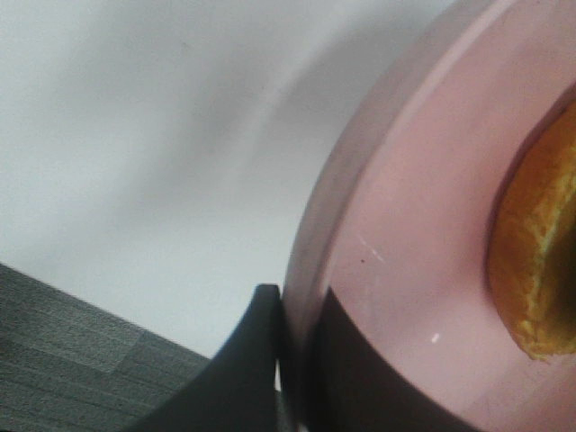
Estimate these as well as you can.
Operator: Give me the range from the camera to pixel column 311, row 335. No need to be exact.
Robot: 92 mm
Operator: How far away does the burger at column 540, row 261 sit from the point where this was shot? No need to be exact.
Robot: 132 mm
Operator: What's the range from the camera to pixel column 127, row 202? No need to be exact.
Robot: 198 mm
